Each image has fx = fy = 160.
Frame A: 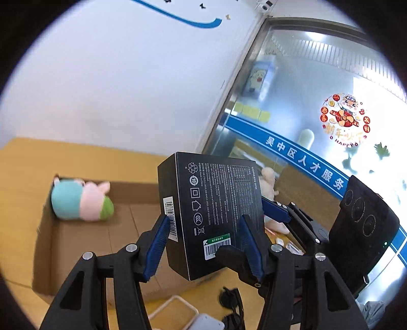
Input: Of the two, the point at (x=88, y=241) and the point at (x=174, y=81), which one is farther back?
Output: The point at (x=174, y=81).
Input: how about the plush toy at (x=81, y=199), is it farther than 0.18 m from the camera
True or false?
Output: True.
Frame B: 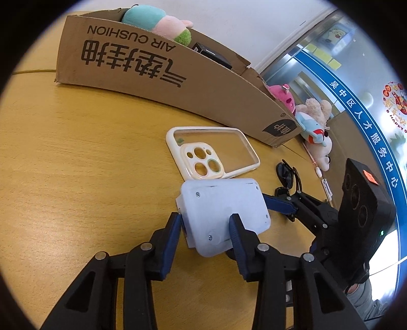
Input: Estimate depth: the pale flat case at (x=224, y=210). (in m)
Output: 0.13 m.
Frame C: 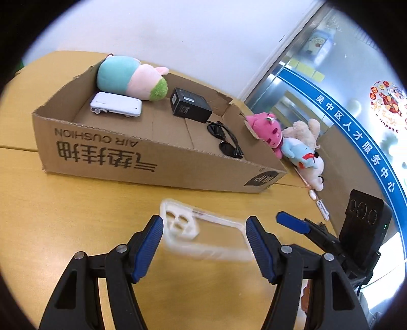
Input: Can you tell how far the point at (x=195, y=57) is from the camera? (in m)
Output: 0.72 m.
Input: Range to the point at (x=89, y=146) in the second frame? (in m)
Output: 0.11 m.
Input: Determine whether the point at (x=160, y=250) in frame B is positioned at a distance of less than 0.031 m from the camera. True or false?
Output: False.
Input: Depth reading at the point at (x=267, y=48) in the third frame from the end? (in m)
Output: 0.82 m.
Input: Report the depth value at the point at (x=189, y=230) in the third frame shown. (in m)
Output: 0.20 m.
